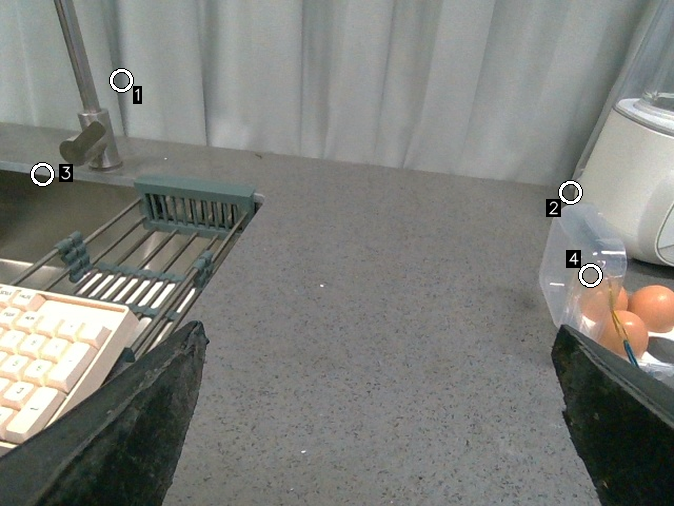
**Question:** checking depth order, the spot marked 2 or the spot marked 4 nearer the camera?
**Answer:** The spot marked 4

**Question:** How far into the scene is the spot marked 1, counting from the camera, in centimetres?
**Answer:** Roughly 73 cm

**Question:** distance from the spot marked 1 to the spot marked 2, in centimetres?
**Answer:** Roughly 80 cm

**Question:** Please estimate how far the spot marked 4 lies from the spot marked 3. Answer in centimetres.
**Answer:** Roughly 77 cm

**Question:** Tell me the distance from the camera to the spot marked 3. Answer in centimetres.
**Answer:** Roughly 68 cm

